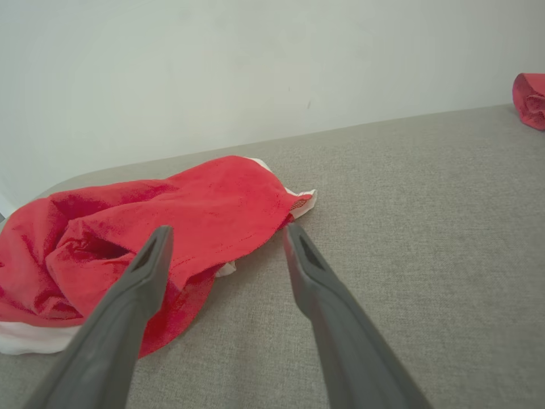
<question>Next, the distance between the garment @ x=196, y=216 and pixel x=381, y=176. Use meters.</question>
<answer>0.169 meters</answer>
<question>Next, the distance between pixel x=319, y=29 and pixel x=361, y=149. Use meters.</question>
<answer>0.293 meters</answer>
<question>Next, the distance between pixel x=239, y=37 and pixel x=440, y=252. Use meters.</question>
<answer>0.506 meters</answer>
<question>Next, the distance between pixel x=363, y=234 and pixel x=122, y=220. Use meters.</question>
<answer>0.178 meters</answer>
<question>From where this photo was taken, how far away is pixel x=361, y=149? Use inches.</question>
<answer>12.8 inches</answer>
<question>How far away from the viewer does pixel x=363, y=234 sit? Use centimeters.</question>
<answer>21.1 centimeters</answer>
